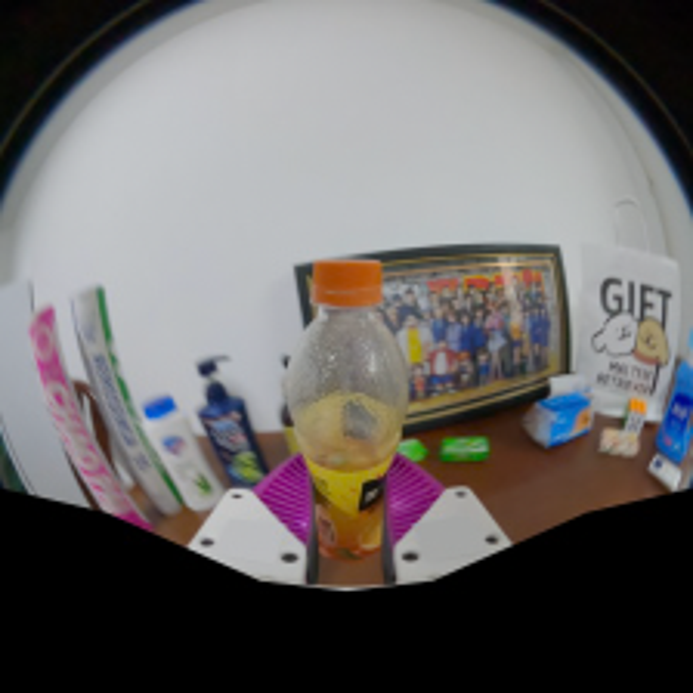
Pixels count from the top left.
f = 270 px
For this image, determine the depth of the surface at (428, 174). Close to 19.0 inches.
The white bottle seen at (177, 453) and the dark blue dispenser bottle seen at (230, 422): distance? It comes to 4.2 inches.
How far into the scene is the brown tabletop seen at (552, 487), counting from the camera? It's roughly 10.7 inches from the lens.
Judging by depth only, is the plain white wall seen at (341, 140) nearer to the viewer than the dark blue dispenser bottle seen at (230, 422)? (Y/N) N.
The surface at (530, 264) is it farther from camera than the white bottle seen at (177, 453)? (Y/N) Y.
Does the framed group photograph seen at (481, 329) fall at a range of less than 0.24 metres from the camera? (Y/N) N.
